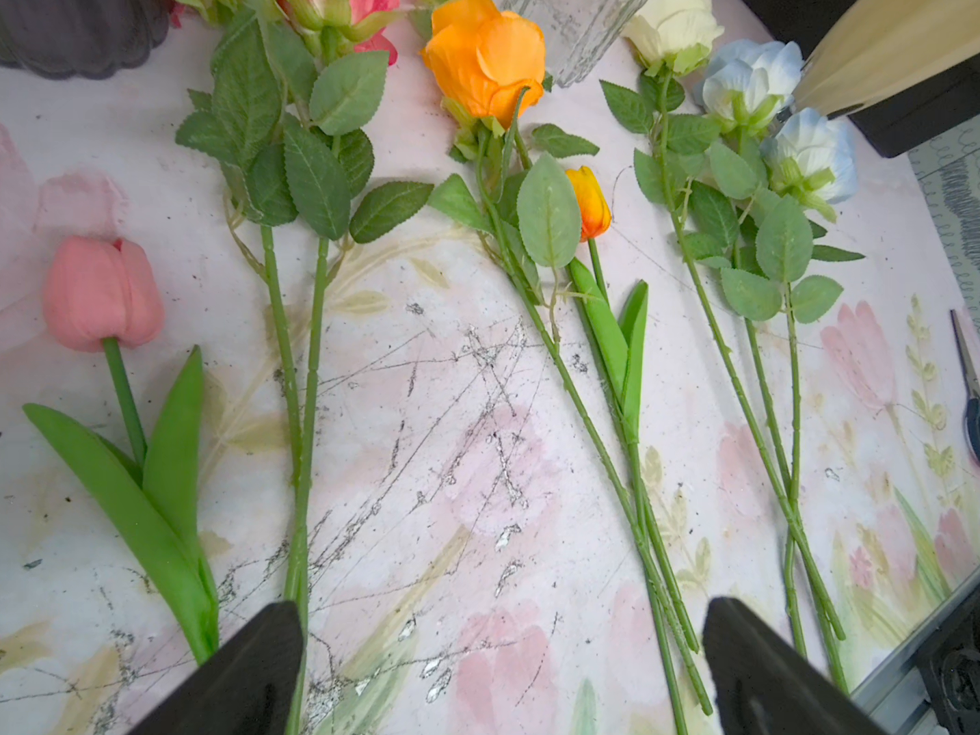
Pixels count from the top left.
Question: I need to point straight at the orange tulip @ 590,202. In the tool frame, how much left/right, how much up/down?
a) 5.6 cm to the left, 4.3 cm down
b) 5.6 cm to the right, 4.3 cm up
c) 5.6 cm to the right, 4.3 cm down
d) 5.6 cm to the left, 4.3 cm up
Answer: b) 5.6 cm to the right, 4.3 cm up

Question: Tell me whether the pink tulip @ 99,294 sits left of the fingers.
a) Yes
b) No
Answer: a) Yes

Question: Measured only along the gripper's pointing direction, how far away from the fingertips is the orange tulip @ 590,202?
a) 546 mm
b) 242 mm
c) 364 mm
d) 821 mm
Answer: b) 242 mm

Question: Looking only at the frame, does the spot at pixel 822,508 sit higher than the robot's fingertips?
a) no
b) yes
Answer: b) yes

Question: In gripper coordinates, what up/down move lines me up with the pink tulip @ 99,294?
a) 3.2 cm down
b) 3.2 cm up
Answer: b) 3.2 cm up

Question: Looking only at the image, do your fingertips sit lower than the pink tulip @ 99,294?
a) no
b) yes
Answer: b) yes

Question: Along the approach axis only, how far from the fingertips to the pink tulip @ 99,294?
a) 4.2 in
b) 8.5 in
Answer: a) 4.2 in

